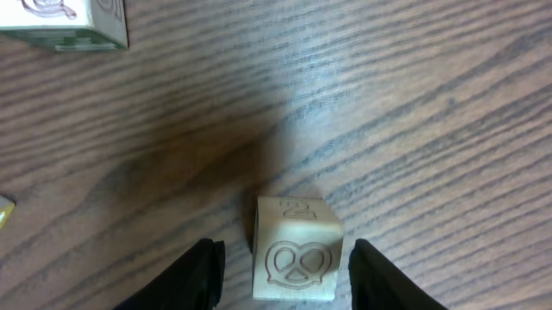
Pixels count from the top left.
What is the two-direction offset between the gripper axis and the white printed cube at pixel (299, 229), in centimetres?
0.9 centimetres to the right, 0.7 centimetres up
